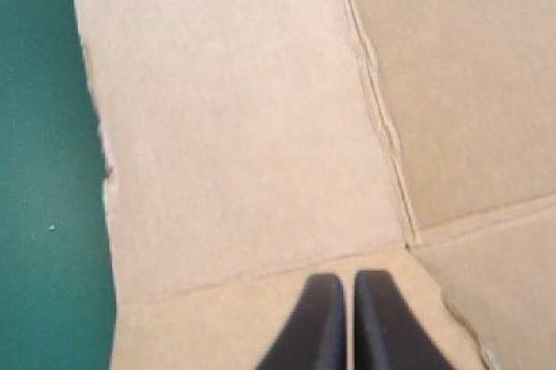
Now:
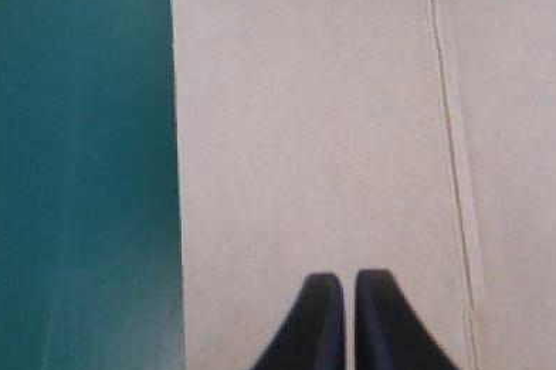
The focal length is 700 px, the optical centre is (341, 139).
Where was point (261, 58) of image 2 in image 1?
out of view
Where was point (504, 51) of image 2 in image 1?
out of view
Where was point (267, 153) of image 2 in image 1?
out of view
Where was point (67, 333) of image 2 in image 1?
out of view
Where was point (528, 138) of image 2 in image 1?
out of view
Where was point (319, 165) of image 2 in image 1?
out of view
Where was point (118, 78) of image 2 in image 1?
out of view
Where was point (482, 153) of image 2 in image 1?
out of view
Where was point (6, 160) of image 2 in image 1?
out of view
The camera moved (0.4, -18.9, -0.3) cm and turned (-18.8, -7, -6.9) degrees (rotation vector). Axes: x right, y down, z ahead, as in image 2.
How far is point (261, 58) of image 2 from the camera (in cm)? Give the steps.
In image 1: out of view, so can't triangulate
Depth ≈ 28.4 cm
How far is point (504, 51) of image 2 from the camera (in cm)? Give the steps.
In image 1: out of view, so can't triangulate
Depth ≈ 26.6 cm
